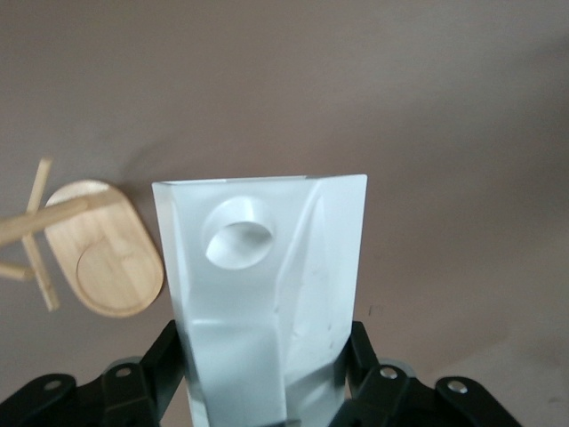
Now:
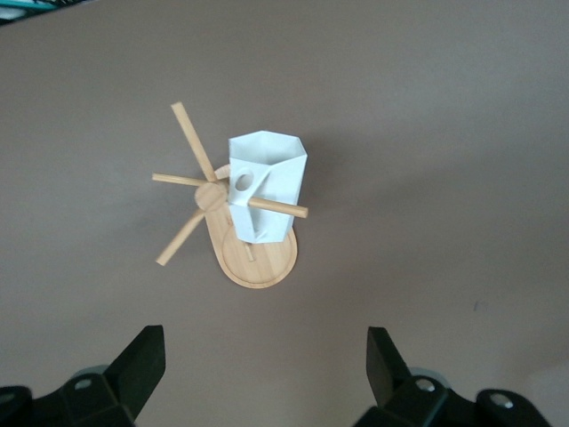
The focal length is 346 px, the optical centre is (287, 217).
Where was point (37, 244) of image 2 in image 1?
out of view
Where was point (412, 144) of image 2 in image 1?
[278, 144]
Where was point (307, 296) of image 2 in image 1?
hidden
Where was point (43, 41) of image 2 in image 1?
out of view
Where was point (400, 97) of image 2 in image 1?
[259, 92]
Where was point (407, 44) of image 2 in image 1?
[260, 30]
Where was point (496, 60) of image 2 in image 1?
[364, 42]
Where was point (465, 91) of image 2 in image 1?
[333, 79]
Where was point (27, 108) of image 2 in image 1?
out of view
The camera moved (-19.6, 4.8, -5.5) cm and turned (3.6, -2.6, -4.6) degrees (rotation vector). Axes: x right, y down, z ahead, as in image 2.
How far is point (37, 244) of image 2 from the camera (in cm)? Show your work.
Same point in image 1: out of view, so can't triangulate
Depth by eye ≈ 57.5 cm
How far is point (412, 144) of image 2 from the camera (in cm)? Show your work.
Same point in image 1: (278, 144)
Lens distortion: small
Corrected for the turn = (278, 144) rotated by (-3.6, 2.6, 4.6) degrees = (299, 167)
Shift in x = 299 − 412 = -113 px
Pixels from centre = 299 − 287 = 12 px
Depth = (focal length × move right − pixels from centre × move ahead) ÷ shift = (346 × (-19.6) − 12 × (-5.5)) ÷ (-113) = (-6781.6 − (-66)) ÷ (-113) = -6715.6 ÷ (-113) = 59.4 cm
